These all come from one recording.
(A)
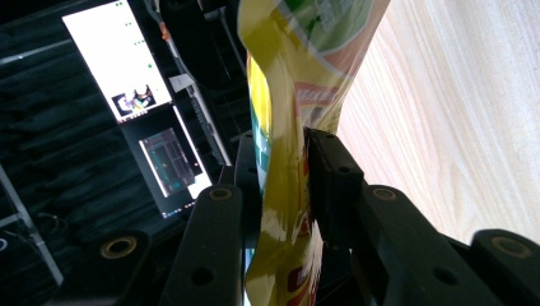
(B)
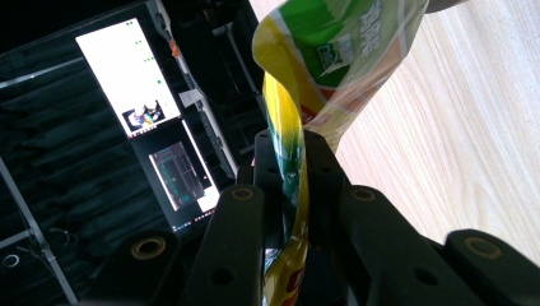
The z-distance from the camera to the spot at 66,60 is 2.1 m.
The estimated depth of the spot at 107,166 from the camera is 2.2 m.
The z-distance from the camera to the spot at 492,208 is 0.3 m.
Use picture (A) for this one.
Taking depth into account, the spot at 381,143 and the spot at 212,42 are 1.1 m apart.
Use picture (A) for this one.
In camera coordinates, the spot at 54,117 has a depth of 2.1 m.
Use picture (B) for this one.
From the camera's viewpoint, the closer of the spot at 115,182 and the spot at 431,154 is the spot at 431,154.
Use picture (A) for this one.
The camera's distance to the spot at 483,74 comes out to 0.2 m.
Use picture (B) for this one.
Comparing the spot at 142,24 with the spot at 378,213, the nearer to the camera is the spot at 378,213.
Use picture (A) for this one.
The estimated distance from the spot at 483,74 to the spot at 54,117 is 2.6 m.
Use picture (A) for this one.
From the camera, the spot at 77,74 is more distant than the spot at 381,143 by 1.8 m.
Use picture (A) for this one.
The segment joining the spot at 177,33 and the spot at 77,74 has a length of 1.4 m.
